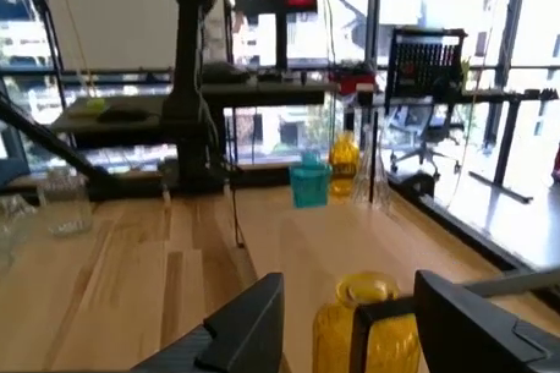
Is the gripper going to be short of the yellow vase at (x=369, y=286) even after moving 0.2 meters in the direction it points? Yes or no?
no
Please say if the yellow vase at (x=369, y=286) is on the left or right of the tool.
right
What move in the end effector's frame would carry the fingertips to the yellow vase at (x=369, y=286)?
right: 0.021 meters / down: 0.059 meters / forward: 0.102 meters
